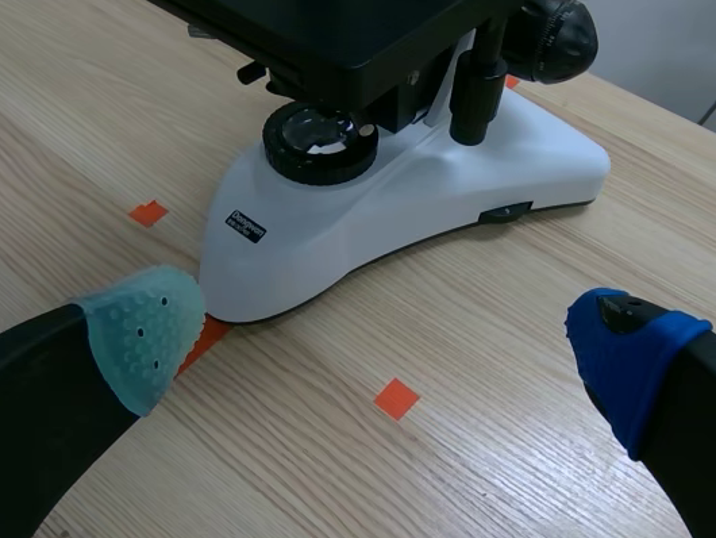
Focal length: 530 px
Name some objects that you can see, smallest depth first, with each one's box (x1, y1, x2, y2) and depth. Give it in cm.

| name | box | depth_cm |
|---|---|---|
| orange tape square | [374, 378, 420, 420] | 30.5 |
| orange tape square | [178, 315, 232, 373] | 31.4 |
| orange tape square | [128, 200, 168, 227] | 35.7 |

